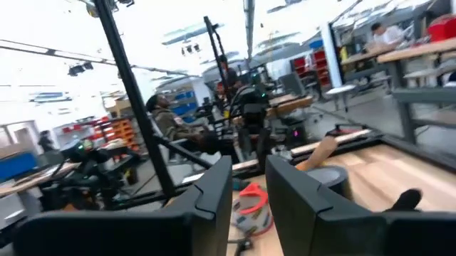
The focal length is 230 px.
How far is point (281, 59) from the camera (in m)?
4.930
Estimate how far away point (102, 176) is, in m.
0.830
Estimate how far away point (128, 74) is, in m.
0.757
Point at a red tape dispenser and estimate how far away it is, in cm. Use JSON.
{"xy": [251, 212], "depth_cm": 46.4}
